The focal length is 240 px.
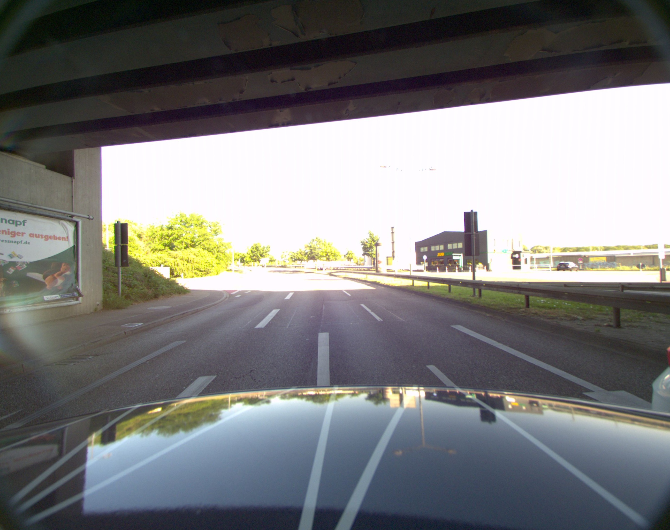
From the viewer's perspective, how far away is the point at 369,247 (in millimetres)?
55022

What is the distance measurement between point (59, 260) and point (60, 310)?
1.50 m

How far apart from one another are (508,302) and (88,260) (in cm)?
1491

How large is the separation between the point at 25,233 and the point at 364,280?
21.3m

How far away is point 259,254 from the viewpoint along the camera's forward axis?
54.1 m

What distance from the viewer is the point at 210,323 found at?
7879 mm

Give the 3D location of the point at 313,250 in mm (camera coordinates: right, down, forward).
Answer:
(-5662, -4234, 58090)

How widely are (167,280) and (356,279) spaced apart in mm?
17665

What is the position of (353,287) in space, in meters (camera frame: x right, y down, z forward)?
(1.32, 1.54, 18.07)

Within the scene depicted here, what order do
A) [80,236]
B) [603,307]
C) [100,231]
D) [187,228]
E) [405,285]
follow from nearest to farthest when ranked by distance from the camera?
1. [603,307]
2. [80,236]
3. [100,231]
4. [405,285]
5. [187,228]

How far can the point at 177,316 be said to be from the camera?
845cm

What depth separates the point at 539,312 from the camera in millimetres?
6832

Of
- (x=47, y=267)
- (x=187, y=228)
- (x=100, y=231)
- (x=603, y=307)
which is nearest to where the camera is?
(x=603, y=307)

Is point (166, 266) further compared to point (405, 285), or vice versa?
point (166, 266)

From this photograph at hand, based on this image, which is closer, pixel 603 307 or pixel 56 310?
pixel 603 307

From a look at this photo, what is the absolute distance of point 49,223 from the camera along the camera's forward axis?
685 cm

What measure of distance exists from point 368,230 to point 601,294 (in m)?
47.1

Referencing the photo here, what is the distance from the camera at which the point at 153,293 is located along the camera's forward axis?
37.4 ft

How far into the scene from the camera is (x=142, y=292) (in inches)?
459

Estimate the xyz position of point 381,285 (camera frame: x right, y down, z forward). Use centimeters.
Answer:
(343, 138, 1785)

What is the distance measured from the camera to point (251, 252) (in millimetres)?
56095

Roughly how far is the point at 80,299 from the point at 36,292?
3.07 ft

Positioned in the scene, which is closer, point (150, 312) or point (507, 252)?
point (150, 312)
